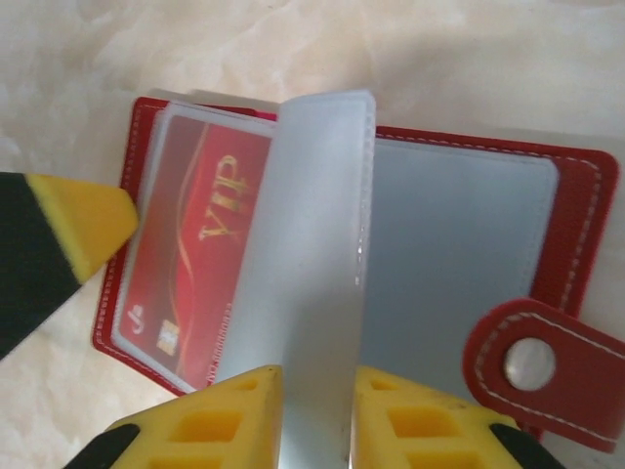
Operator: Distance and direction, both horizontal and vertical, from the gripper's aim to the grey inner pocket leaf at (312, 245)? Reply in plain English.
Robot: Go 0.0cm to the left and 3.0cm up.
Operator: What's the sideways correction so the jaws line up with the holder at (581, 225)? Reply in plain English.
Robot: Just about 6.4cm to the right.
Operator: What planar nudge makes the fingers point straight at the red VIP credit card at (190, 254)? Reply in plain English.
Robot: Just 4.2cm to the left and 1.0cm up.
Operator: vertical distance from gripper axis to the holder at (581, 225) (end-effector frame)? Reply in plain English.
Robot: Offset is 3.6cm up.
Operator: Along the line the hand is pointing, how far ahead of the fingertips does the grey inner pocket leaf at (312, 245) lie? Reply in plain English.
Robot: Around 1.5cm to go.
Operator: How much does the wrist need to advance for the fingertips to be even with the red VIP credit card at (190, 254)? Reply in plain English.
Robot: 4.8cm.
